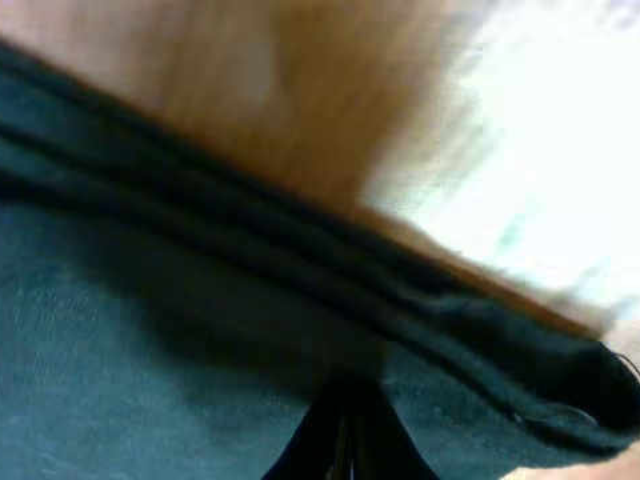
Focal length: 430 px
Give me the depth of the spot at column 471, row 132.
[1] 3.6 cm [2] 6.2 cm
2
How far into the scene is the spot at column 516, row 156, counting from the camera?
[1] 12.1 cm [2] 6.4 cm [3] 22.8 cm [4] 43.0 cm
2
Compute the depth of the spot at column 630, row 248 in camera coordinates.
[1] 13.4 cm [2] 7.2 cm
2
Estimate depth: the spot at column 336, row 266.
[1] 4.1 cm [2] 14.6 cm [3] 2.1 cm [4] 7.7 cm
4
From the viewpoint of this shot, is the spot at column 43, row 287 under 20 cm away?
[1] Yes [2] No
1
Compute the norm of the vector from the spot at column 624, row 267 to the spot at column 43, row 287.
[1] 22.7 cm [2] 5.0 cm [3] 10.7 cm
3
